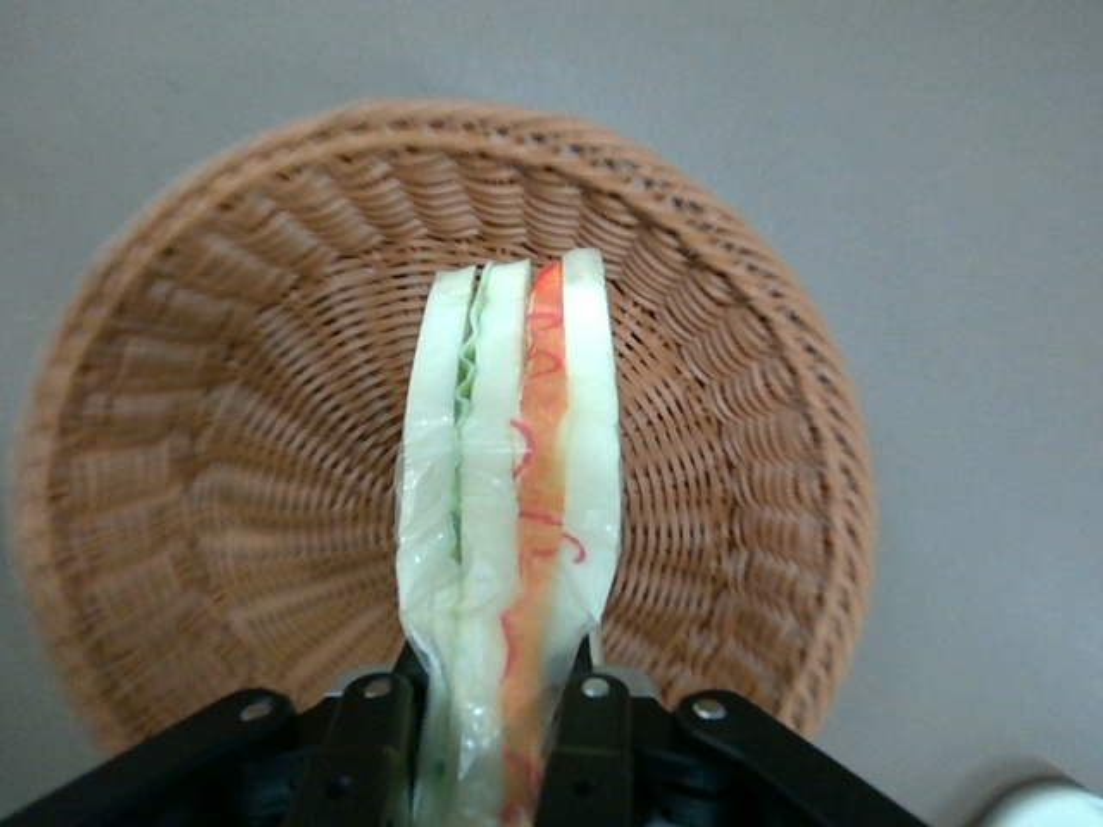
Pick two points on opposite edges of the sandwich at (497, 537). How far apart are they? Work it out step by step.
Real span ≈ 4.6 cm
Endpoints: (397, 537), (621, 537)
Apparent span = 621 - 397 = 224 px
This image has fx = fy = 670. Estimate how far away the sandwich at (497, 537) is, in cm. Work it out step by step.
Distance = focal length × real span / apparent span = 670 × 4.6 / 224 = 13.8 cm
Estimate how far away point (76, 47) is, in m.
0.252
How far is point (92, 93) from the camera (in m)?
0.254
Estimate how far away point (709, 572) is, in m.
0.272
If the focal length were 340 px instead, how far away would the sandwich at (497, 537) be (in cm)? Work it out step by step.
Distance = focal length × real span / apparent span = 340 × 4.6 / 224 = 7.0 cm
